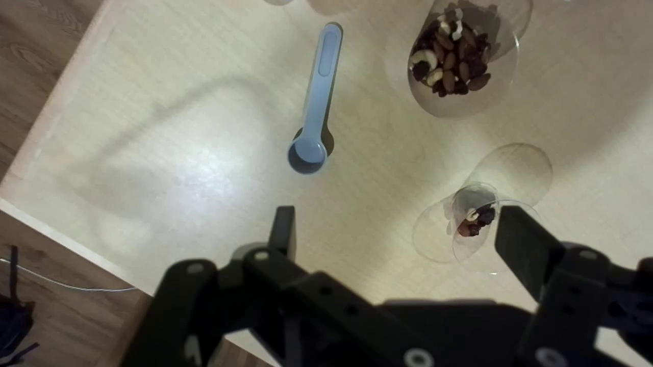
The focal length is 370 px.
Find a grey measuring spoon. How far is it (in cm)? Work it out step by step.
Position in the image: (307, 152)
Opposite edges: (302, 173), (341, 29)
Size in the image = √((341 − 302)² + (173 − 29)²) = 149 px
True size ≈ 14.5 cm
Distance = focal length × true size / size in the image = 370 × 14.5 / 149 = 36.0 cm
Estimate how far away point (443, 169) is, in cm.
40.9
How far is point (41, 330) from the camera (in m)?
1.577
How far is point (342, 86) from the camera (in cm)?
37.1
